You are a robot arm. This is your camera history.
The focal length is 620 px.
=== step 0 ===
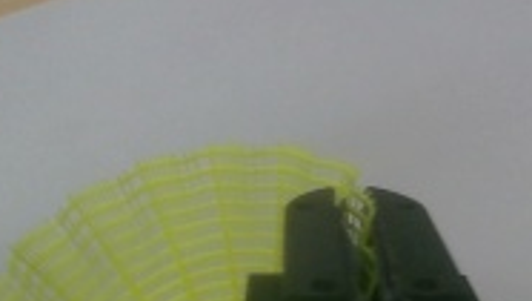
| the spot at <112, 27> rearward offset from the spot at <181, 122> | 40 millimetres |
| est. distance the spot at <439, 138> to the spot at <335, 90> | 42 millimetres |
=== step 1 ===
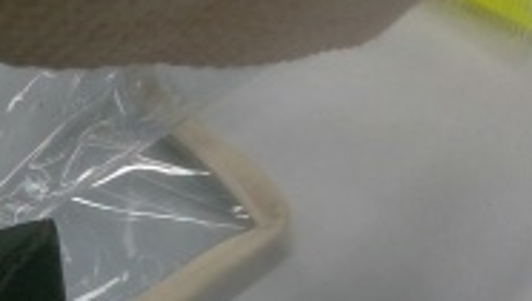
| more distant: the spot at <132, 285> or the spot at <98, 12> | The spot at <132, 285> |
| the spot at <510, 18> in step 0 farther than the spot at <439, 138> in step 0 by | 35 millimetres |
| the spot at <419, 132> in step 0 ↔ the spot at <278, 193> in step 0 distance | 51 millimetres |
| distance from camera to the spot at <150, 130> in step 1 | 187 millimetres |
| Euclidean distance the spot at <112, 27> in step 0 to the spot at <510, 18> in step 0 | 158 millimetres |
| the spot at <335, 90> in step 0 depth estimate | 223 millimetres |
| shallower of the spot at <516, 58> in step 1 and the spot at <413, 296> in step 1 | The spot at <413, 296> in step 1 |
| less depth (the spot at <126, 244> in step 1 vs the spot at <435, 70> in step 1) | The spot at <126, 244> in step 1 |
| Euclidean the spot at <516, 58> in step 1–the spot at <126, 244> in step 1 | 196 millimetres |
